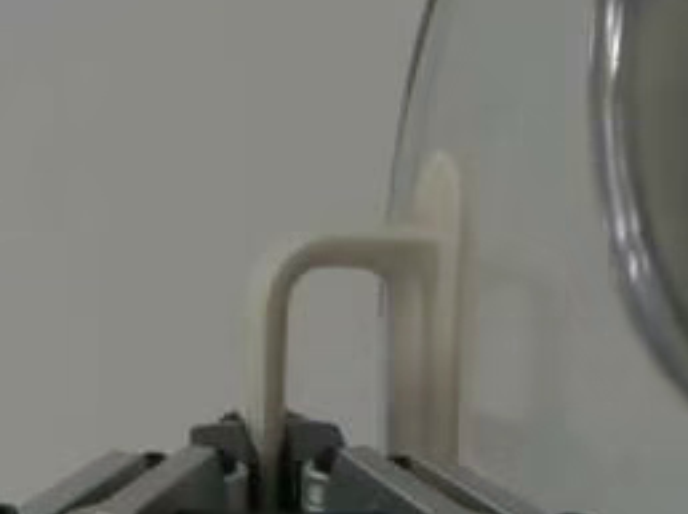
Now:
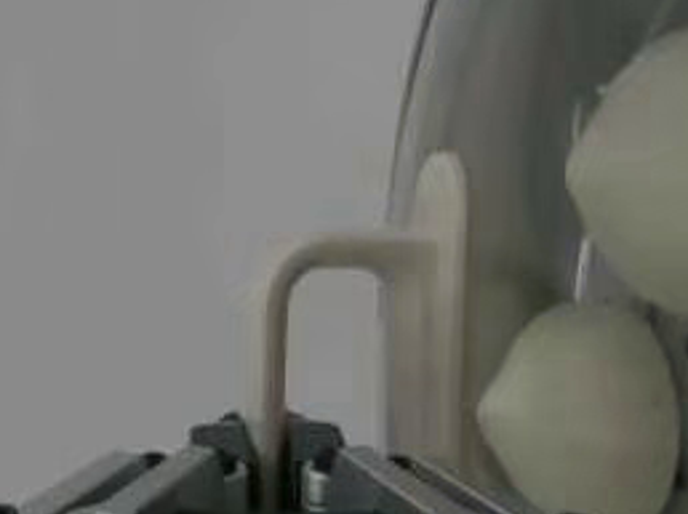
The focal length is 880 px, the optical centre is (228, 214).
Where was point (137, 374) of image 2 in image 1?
[312, 122]
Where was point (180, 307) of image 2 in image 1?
[357, 61]
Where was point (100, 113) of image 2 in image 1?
out of view
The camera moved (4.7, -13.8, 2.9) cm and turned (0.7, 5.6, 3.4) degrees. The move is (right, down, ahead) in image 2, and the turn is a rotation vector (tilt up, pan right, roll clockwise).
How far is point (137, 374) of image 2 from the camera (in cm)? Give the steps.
Same point in image 1: (312, 122)
Lens distortion: small
Without the rotation = (312, 122) rotated by (-0.7, -5.6, -3.4) degrees = (220, 131)
Parallax in y = 131 - 374 = -243 px
Pixels from centre = 131 - 214 = -83 px
Depth = (focal length * move down - pixels from centre * move ahead) / parallax = (880 * (-13.8) - (-83) * 2.9) / (-243) = (-12144 - (-240.7)) / (-243) = -11903.3 / (-243) = 49.0 cm
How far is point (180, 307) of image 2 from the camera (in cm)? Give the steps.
Same point in image 1: (357, 61)
Lens distortion: small
Without the rotation = (357, 61) rotated by (-0.7, -5.6, -3.4) degrees = (261, 69)
Parallax in y = 69 - 307 = -238 px
Pixels from centre = 69 - 214 = -145 px
Depth = (focal length * move down - pixels from centre * move ahead) / parallax = (880 * (-13.8) - (-145) * 2.9) / (-238) = (-12144 - (-420.5)) / (-238) = -11723.5 / (-238) = 49.3 cm
